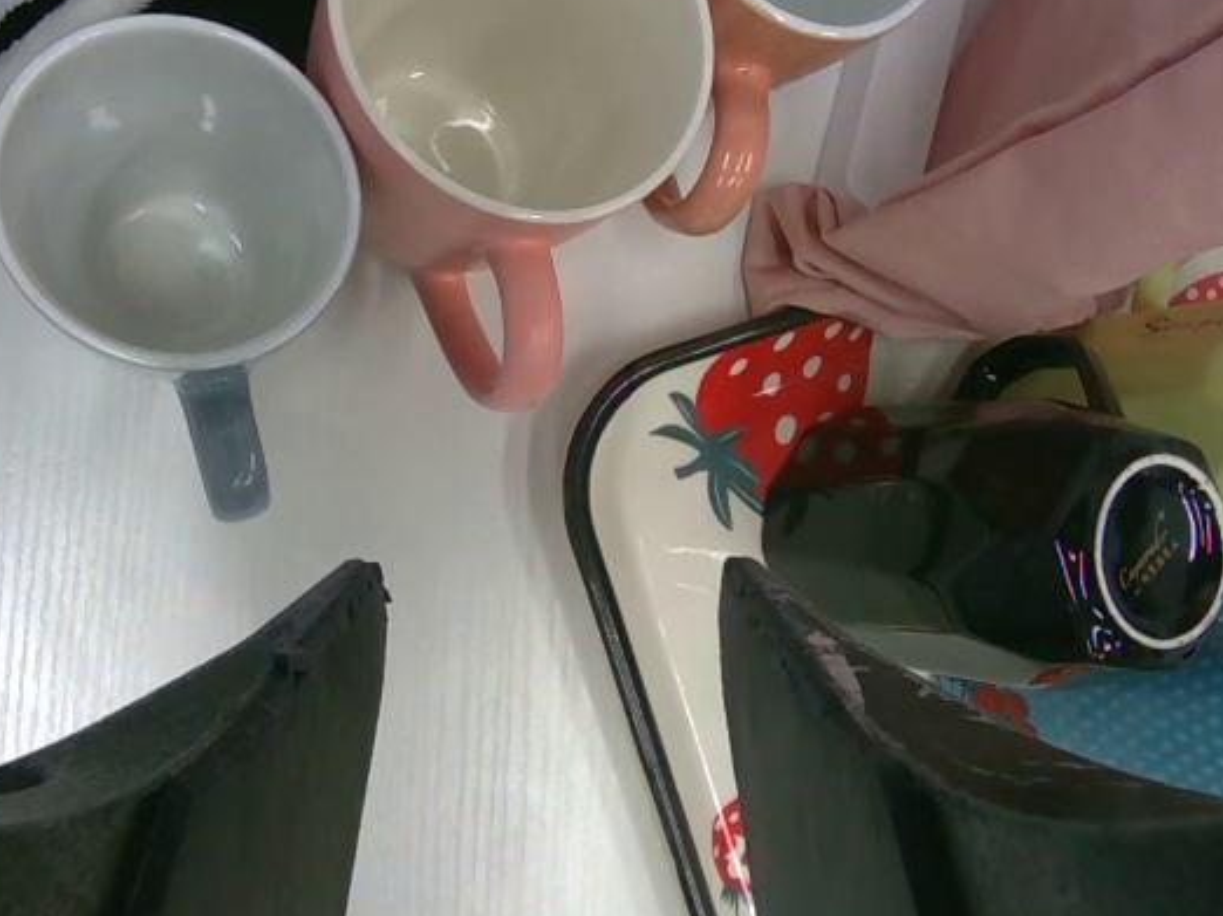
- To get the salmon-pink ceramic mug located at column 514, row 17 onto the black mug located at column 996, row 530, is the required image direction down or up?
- Down.
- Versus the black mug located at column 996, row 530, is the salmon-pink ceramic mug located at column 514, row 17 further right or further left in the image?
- Left.
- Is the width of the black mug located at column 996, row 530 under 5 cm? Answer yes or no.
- No.
